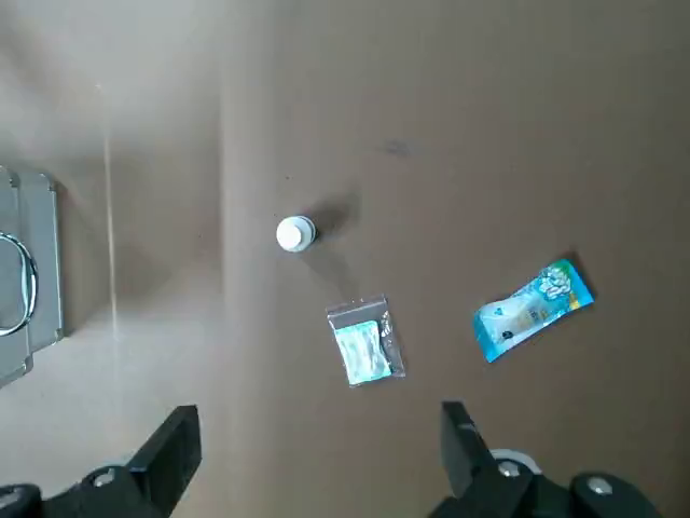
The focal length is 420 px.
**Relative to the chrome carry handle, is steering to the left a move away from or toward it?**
toward

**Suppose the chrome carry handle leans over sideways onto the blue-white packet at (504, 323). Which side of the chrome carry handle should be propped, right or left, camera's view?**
right

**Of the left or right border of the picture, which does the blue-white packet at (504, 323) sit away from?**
left

